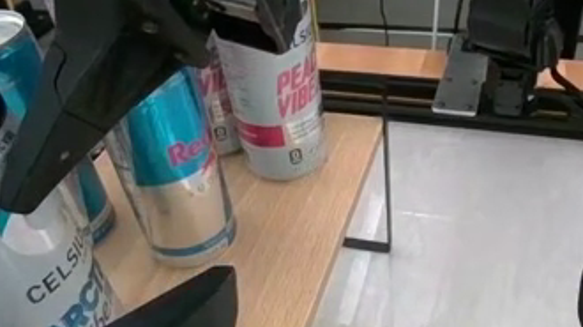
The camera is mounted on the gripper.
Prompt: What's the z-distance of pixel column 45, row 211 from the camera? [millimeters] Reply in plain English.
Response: It's about 193 mm away.

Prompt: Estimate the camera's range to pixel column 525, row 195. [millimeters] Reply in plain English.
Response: 548 mm, roughly.

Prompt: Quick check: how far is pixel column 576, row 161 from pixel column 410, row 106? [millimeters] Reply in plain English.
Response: About 197 mm, straight-line.

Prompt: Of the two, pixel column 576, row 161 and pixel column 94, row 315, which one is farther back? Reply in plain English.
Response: Pixel column 576, row 161 is more distant.

